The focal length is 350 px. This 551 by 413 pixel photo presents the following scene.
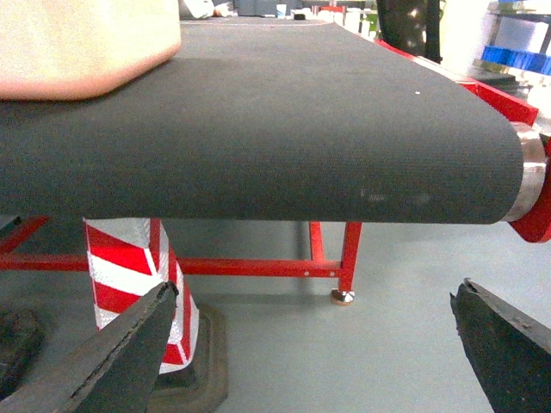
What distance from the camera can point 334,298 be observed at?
1168 mm

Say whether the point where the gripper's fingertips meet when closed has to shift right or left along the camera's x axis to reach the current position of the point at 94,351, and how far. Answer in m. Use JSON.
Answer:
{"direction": "left", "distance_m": 0.049}

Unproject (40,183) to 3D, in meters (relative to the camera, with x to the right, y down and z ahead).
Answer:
(-0.183, -0.022, 0.261)

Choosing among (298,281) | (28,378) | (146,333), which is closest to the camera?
(146,333)

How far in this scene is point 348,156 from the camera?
0.853ft

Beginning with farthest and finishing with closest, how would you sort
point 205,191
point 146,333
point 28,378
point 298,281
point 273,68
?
point 298,281
point 28,378
point 273,68
point 205,191
point 146,333

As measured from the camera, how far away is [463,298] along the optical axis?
97 millimetres

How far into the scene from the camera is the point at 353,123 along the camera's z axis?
0.281 m

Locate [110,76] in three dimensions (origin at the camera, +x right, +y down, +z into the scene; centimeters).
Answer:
(-15.2, -12.2, 30.4)

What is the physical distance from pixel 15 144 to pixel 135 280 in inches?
19.45

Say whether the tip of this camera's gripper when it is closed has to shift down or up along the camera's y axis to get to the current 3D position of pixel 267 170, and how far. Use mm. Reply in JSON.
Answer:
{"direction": "up", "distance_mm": 55}

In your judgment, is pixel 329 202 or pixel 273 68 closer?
pixel 329 202

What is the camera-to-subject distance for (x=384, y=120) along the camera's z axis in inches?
11.17

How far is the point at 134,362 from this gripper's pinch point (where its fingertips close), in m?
0.050

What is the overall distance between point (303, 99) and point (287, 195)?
0.120 m

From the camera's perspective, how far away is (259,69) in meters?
0.472

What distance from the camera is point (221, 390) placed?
2.864 feet

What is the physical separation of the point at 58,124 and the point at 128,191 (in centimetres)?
8.4

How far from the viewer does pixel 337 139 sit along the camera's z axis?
268 millimetres

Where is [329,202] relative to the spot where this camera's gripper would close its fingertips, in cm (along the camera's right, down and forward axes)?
(2.8, -3.1, 16.7)

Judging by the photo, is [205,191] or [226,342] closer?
[205,191]

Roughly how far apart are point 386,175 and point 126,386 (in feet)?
0.733

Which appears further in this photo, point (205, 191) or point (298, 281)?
point (298, 281)

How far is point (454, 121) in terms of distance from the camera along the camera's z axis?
273 millimetres

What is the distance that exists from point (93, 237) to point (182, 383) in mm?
444

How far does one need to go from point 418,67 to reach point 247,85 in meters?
0.240

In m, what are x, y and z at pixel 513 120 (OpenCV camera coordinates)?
(0.202, -0.081, 0.299)
